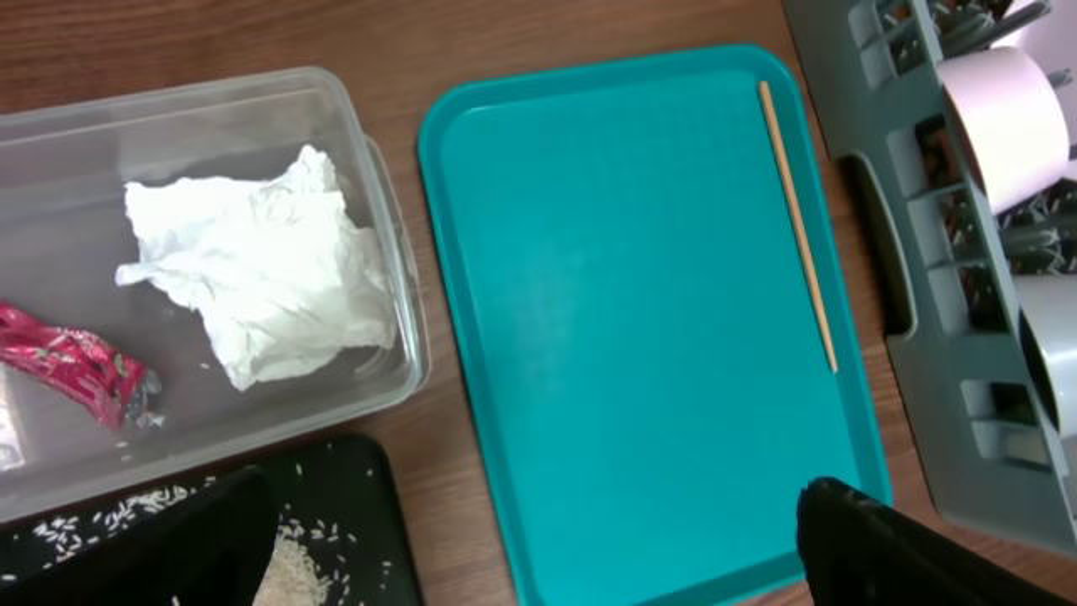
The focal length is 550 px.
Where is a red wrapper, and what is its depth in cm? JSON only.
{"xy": [64, 356], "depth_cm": 32.3}
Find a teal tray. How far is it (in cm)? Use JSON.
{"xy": [667, 411], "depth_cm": 41.5}
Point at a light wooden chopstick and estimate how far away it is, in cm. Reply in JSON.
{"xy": [764, 86], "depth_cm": 44.2}
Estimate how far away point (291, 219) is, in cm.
34.6
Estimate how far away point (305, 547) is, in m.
0.365
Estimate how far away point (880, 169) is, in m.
0.416
